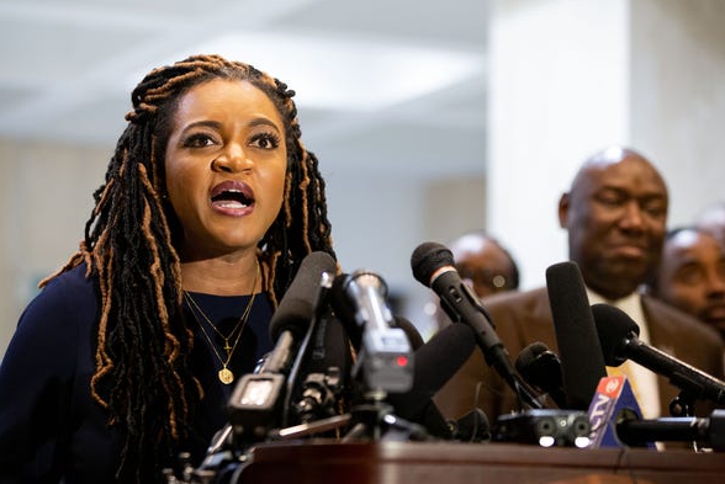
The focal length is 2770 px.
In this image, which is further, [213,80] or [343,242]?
[343,242]

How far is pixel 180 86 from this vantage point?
5477 millimetres

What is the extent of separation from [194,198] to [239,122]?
18cm

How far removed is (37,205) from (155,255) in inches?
907

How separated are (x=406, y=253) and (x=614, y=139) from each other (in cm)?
2030

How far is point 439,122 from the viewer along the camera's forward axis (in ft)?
83.7

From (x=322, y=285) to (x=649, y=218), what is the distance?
4581 mm

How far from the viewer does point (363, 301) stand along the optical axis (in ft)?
12.5

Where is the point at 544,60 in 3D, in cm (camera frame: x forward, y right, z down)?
(1248, 82, -82)

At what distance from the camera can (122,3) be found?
18189 millimetres

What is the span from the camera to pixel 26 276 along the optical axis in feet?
91.4

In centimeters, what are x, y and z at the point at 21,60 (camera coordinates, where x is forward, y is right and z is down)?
(2155, -266, -141)

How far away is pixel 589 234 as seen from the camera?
855cm

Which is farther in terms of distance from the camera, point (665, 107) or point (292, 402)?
point (665, 107)

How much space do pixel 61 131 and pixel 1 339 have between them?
2.25 m

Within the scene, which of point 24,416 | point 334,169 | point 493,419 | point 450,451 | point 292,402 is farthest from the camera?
point 334,169

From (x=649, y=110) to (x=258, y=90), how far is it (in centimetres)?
662

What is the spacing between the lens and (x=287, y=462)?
11.6 ft

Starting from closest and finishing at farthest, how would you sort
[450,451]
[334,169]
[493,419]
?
[450,451] < [493,419] < [334,169]

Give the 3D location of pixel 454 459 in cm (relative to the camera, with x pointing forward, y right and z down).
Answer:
(345, 11, 27)

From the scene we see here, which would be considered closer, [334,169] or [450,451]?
[450,451]

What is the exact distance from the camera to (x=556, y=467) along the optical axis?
358 cm

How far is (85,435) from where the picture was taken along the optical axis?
198 inches
